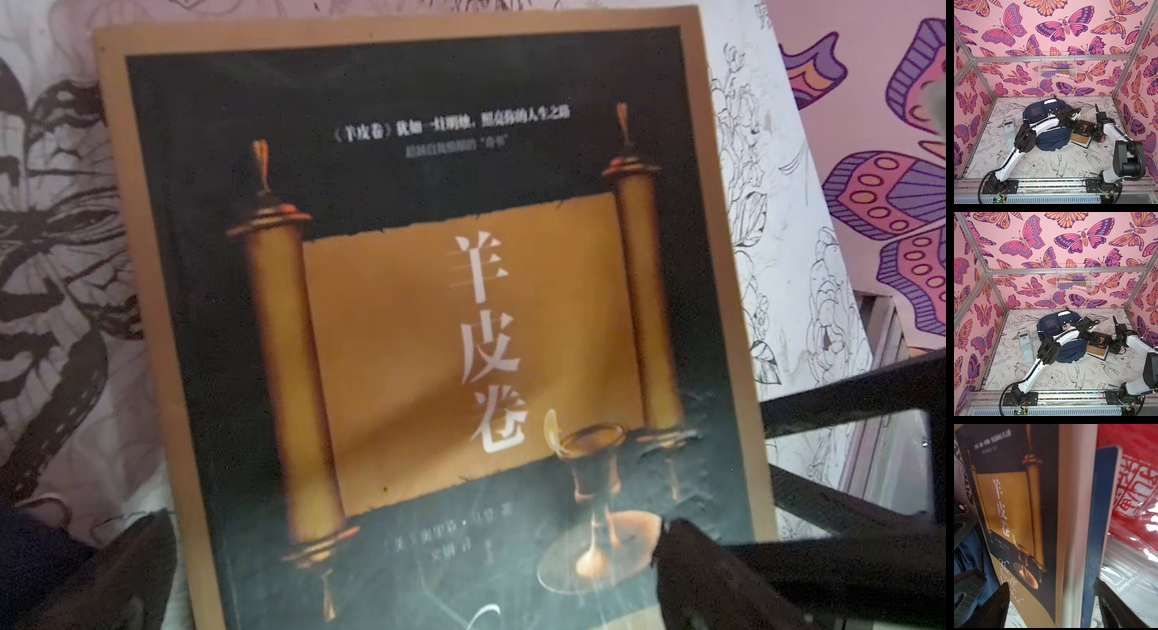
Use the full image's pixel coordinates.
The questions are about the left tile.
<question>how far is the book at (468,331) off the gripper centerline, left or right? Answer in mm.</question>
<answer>About 15 mm right.</answer>
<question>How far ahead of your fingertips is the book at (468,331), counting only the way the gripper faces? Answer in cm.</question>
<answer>Around 4 cm to go.</answer>
